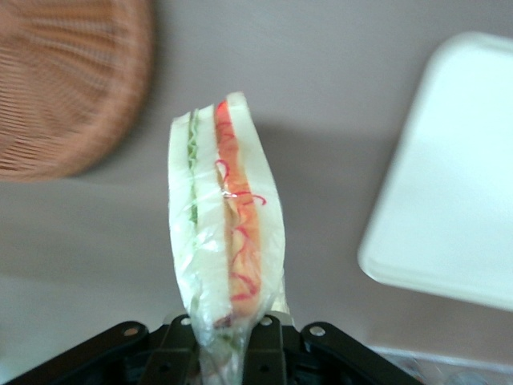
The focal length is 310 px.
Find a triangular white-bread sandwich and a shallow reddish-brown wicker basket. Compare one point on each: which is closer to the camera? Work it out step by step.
Triangular white-bread sandwich: at (227, 230), depth ≈ 11.8 cm
Shallow reddish-brown wicker basket: at (75, 56), depth ≈ 29.4 cm
Comparison: 11.8 < 29.4
Closer to the camera: triangular white-bread sandwich
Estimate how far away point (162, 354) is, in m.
0.091
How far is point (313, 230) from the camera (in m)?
0.364
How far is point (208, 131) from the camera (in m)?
0.142
